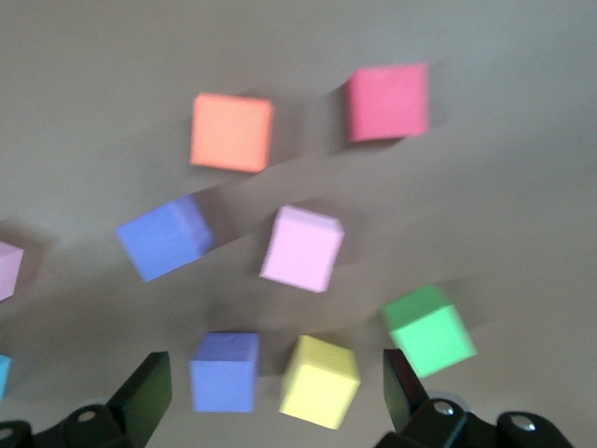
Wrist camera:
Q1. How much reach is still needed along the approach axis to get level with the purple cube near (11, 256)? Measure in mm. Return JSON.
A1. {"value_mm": 229}

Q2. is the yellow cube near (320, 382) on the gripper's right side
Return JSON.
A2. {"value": true}

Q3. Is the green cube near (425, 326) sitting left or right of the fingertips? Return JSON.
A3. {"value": "right"}

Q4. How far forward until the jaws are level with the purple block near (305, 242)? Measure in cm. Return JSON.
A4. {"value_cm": 17.4}

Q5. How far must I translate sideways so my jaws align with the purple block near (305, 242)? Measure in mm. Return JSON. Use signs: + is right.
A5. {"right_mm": 17}

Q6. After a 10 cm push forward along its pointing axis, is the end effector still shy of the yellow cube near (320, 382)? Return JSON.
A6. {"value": true}

